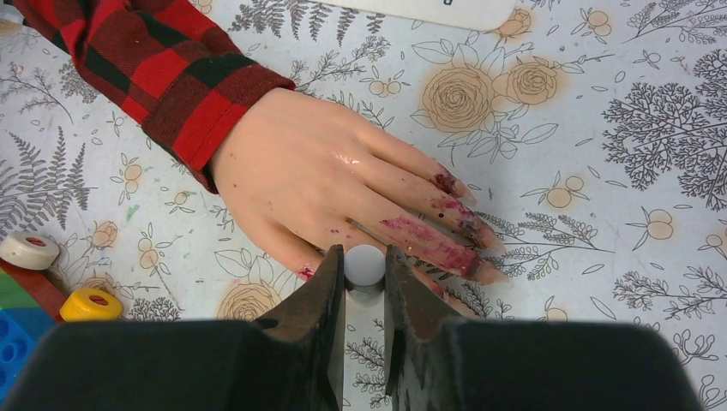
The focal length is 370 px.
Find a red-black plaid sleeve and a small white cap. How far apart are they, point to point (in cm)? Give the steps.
Red-black plaid sleeve: at (155, 55), depth ≈ 19.7 cm
Small white cap: at (364, 261), depth ≈ 12.9 cm
Gap in the image plane ≈ 15.1 cm
Depth gap = 19.7 - 12.9 = 6.8 cm
Straight-line distance = √(gap in the image plane² + depth gap²) = √(15.1² + 6.8²) = 16.6 cm
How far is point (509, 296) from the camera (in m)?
0.186
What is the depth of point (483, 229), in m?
0.183
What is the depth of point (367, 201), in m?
0.174
